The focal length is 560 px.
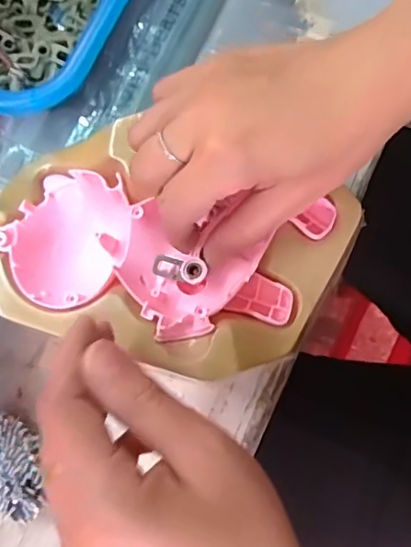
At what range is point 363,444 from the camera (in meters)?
0.439

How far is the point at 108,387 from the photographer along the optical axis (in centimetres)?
20.7

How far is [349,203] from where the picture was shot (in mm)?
302

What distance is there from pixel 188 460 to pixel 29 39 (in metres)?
0.275

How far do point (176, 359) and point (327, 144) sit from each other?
127 mm

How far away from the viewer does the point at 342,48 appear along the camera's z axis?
224 mm

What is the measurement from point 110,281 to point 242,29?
195 mm

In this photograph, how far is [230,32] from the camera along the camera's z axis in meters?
0.359

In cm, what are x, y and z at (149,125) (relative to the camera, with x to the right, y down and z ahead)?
(-2.5, -6.9, 25.4)

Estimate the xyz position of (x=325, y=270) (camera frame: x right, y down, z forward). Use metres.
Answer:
(0.066, -0.003, 0.301)

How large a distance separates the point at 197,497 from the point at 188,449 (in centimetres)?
1.6

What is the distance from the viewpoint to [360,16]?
0.356 m

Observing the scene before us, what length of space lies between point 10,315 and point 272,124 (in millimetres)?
160

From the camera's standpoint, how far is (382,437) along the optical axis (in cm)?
44.6

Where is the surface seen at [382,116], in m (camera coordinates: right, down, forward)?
(0.074, -0.066, 0.225)

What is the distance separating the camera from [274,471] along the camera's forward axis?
0.445 m

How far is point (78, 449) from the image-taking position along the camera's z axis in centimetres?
19.1

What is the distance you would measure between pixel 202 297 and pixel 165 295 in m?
0.020
